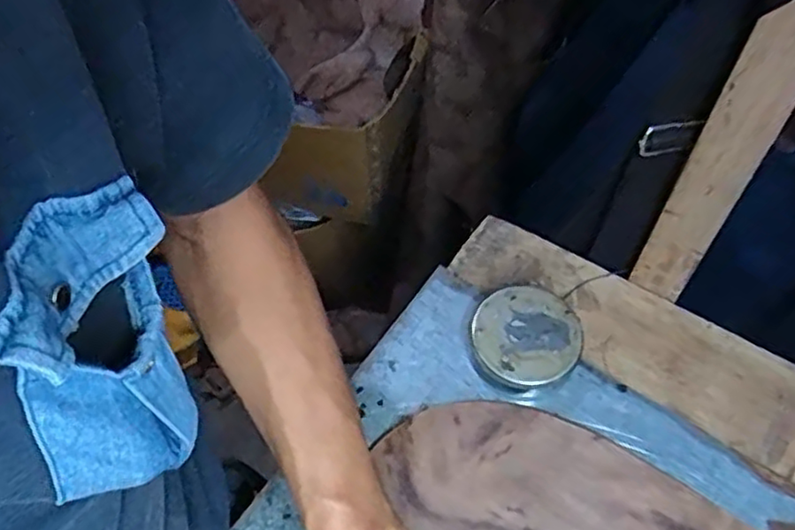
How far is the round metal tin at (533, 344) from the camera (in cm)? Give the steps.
Endpoints: (469, 337), (583, 337)
Real size: about 8.1 cm
Size in pixels = 583 - 469 = 114 px
Focal length: about 660 px
Distance = focal length * real size / size in pixels = 660 * 8.1 / 114 = 46.9 cm
